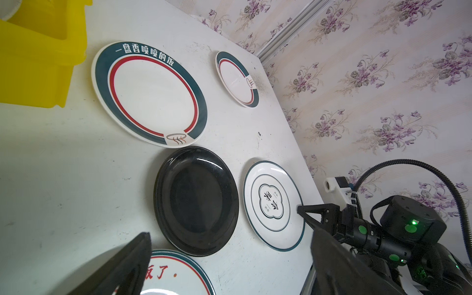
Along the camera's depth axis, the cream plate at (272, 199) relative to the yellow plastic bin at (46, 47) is farther.
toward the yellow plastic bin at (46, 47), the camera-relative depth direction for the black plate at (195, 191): closer
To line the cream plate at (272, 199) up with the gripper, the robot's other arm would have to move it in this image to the left.
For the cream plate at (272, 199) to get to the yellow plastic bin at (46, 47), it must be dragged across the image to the left.
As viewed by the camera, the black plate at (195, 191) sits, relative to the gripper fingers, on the left.
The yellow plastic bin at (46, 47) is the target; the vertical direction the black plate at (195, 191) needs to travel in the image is up.
